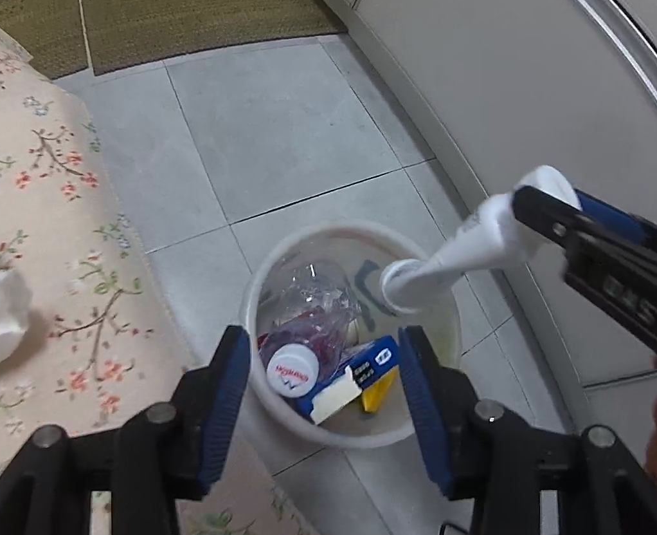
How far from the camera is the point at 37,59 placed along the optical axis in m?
0.443

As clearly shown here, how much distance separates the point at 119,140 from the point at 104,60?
0.168m

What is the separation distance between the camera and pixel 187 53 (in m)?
0.542

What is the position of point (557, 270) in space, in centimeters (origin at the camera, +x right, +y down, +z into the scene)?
(30.7, 0.8, 46.7)

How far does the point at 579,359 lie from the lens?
1.562ft

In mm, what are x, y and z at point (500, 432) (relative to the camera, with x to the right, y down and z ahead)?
(35, 34, 70)

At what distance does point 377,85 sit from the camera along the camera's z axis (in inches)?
25.90

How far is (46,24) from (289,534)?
794mm

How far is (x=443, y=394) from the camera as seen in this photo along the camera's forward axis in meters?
0.085

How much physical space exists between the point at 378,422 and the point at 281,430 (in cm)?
14.8

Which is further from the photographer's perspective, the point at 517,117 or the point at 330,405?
the point at 517,117

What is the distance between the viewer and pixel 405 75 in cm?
55.9

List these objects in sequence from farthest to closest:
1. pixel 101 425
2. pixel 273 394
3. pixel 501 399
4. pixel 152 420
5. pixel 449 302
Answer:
pixel 501 399
pixel 449 302
pixel 273 394
pixel 101 425
pixel 152 420

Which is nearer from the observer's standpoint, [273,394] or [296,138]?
[273,394]

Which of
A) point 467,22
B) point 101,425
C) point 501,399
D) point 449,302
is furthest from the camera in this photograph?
point 501,399

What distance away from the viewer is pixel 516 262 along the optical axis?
19.9 centimetres

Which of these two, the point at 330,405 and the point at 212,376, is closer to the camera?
the point at 212,376

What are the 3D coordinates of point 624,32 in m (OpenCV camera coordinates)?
(0.305, -0.231, 0.263)

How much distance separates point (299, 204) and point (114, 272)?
0.363 m

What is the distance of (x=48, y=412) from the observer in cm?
14.4

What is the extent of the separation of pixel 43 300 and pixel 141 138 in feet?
1.266

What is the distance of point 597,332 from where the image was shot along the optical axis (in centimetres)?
43.8

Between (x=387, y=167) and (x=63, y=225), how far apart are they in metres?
0.501
